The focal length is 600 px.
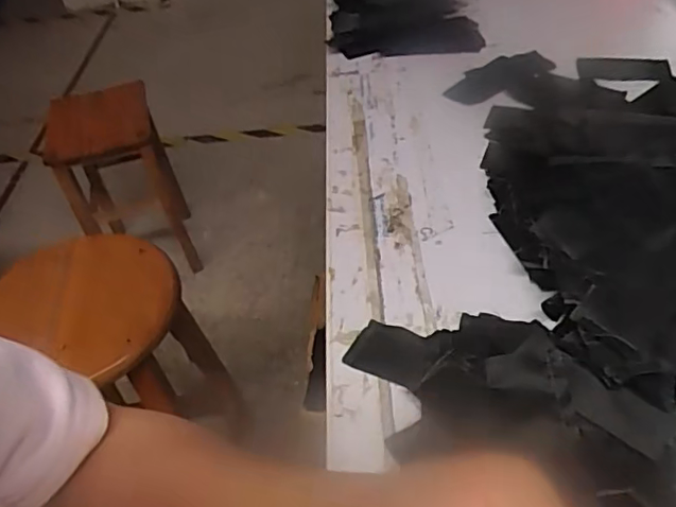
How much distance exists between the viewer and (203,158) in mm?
2204

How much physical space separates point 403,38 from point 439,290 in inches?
20.51

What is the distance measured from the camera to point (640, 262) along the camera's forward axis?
0.482 metres

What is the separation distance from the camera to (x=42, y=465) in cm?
27.2

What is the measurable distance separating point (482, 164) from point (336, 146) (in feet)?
0.598

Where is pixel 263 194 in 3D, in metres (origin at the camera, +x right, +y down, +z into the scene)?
(-0.240, -0.190, 1.941)

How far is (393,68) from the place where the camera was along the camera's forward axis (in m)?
0.904

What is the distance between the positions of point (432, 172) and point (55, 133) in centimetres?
108.9

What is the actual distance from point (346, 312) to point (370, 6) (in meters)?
0.642

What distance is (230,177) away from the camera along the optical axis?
2.122 metres

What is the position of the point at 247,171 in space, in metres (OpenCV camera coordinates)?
(-0.315, -0.287, 2.100)

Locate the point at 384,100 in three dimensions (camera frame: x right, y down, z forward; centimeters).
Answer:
(6.5, -21.4, 84.0)

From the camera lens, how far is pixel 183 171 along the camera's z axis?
221.1 centimetres

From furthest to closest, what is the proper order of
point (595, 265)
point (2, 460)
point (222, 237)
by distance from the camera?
1. point (222, 237)
2. point (595, 265)
3. point (2, 460)

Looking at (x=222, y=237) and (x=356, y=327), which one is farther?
(x=222, y=237)

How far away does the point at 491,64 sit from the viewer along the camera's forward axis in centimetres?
88.6

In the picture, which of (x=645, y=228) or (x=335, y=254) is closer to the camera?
(x=645, y=228)

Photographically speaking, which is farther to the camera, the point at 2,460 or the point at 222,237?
the point at 222,237

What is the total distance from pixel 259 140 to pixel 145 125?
0.776m

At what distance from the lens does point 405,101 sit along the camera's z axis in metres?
0.836

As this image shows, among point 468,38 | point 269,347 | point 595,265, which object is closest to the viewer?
point 595,265

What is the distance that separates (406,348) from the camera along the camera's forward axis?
0.512 metres

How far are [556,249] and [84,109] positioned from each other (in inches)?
53.01
